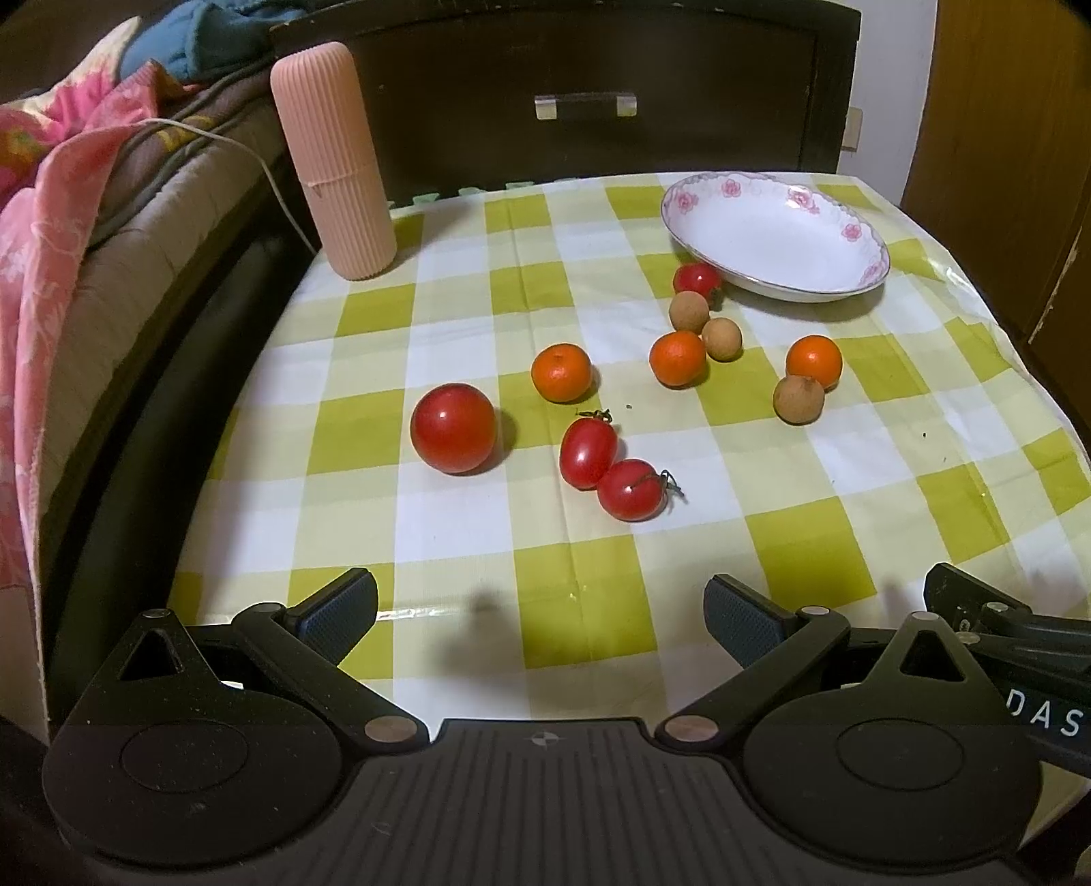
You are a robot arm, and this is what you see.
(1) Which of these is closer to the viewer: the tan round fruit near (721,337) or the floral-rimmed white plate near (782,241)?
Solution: The tan round fruit.
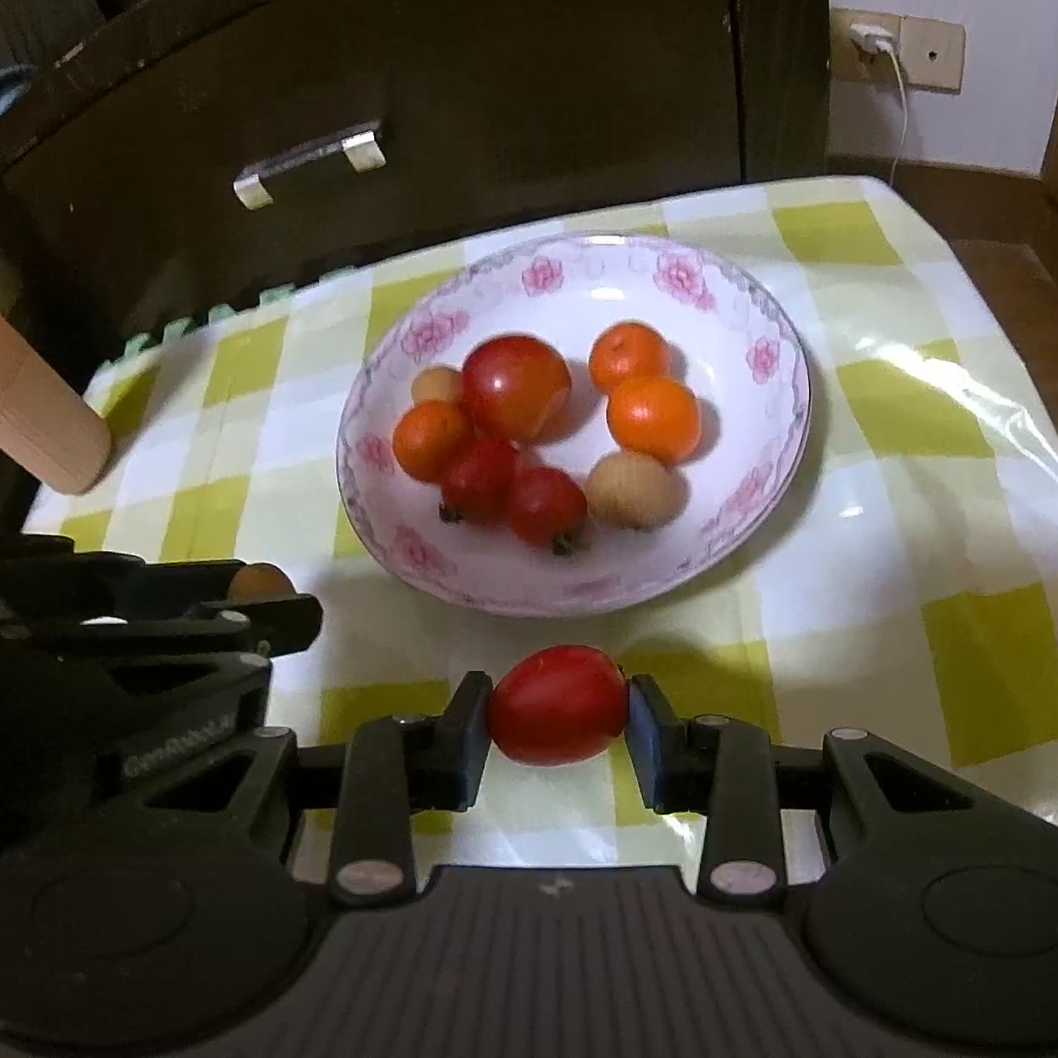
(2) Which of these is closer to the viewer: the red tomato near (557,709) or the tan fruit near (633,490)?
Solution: The red tomato.
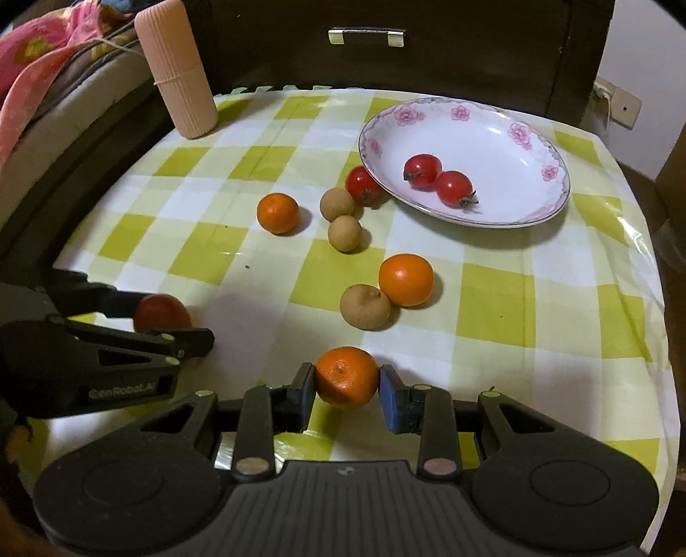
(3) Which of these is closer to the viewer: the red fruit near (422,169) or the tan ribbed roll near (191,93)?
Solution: The red fruit.
